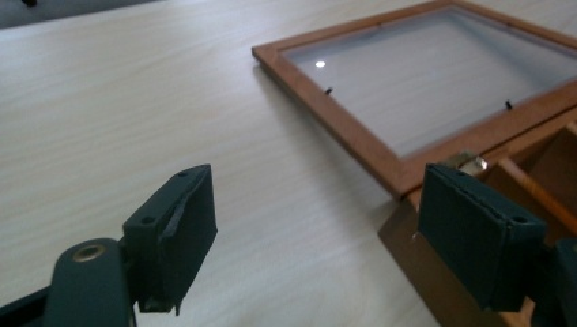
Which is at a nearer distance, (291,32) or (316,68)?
(316,68)

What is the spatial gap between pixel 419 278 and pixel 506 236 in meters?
0.115

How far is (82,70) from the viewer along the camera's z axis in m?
0.264

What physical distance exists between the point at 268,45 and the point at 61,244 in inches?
8.86

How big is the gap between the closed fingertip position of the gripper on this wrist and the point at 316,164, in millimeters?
106

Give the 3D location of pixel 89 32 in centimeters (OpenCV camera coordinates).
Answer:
(-20.2, -13.3, 29.6)

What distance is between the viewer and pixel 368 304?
0.166 metres

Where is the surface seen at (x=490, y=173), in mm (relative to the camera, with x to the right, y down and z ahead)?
(115, 6, 167)

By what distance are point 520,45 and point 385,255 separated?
30.7 cm

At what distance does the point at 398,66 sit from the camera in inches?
11.45

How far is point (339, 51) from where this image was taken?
300 mm

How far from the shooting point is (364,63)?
291 mm

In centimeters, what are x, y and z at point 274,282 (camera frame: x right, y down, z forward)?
(-0.8, 6.8, 17.0)

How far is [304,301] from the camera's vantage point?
16.5cm

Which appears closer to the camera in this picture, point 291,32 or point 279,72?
point 279,72

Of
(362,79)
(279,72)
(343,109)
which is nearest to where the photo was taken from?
(343,109)

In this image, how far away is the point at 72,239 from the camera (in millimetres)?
177

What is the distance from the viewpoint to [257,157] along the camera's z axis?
0.219 m

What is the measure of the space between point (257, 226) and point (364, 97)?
15.1 cm

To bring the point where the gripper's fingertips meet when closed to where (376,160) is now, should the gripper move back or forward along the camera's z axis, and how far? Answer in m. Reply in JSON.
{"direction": "forward", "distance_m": 0.059}

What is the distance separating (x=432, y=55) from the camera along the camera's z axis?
305 millimetres

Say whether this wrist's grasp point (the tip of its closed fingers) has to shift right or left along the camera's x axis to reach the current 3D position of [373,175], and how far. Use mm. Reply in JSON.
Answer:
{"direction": "right", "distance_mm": 39}

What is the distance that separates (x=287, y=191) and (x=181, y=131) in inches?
3.82

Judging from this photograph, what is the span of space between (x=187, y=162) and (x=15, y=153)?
0.403 feet

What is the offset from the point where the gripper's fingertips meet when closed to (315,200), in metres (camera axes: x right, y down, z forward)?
(0.008, 0.018, 0.088)

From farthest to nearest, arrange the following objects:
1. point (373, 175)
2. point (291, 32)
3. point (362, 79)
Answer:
point (291, 32) → point (362, 79) → point (373, 175)
